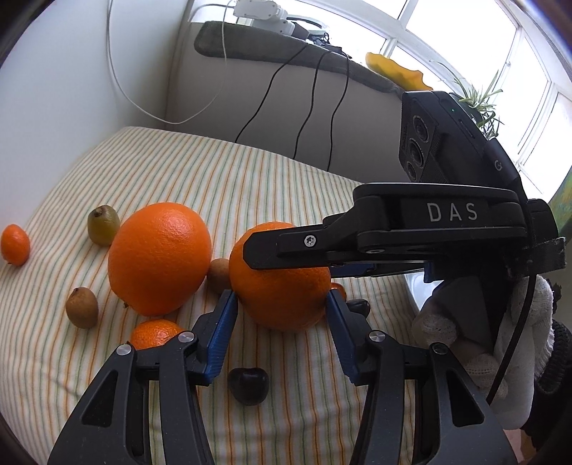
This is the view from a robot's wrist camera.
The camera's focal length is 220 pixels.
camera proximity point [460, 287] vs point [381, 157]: point [460, 287]
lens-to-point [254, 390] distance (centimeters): 10.2
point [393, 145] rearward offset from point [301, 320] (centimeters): 33.9
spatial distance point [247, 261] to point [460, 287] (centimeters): 11.1
